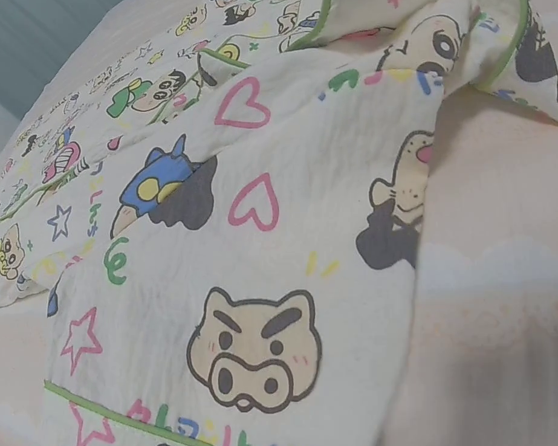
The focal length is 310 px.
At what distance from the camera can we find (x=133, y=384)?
0.315 ft

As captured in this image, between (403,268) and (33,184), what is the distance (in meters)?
0.365

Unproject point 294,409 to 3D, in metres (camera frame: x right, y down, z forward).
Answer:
(0.005, 0.053, 0.080)

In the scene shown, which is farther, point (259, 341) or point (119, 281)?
point (119, 281)

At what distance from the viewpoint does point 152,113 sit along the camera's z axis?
22.8cm

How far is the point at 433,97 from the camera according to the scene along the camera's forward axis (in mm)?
98

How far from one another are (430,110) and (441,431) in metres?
0.095

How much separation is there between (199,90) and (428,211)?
0.177 meters

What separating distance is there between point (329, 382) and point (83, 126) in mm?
338

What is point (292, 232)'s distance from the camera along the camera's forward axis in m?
0.108

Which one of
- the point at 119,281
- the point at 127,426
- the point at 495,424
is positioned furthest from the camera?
the point at 119,281

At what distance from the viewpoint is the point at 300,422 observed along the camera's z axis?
0.254 feet

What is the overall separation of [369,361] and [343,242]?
3.8cm

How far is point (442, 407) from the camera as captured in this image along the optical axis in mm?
71

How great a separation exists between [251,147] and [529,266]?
0.104m

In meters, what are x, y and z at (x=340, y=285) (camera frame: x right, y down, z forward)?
(0.019, 0.019, 0.095)

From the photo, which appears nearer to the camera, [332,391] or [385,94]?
[332,391]

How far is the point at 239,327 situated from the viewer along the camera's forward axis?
97 millimetres

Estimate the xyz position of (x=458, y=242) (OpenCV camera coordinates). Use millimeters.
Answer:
(59, 4, 97)

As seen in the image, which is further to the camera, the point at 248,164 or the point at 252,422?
the point at 248,164

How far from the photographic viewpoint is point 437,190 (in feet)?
0.359

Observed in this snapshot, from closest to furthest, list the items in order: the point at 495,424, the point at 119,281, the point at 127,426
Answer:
the point at 495,424, the point at 127,426, the point at 119,281

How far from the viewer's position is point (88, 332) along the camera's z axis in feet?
0.398
